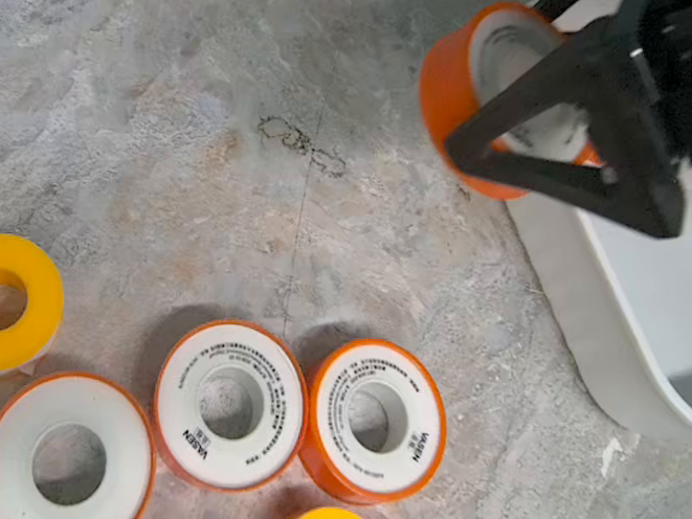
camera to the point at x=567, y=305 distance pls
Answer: Approx. 411 millimetres.
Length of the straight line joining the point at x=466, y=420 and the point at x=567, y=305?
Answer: Approx. 84 millimetres.
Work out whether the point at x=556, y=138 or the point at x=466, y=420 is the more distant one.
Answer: The point at x=466, y=420.
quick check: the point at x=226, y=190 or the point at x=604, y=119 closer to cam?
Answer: The point at x=604, y=119.
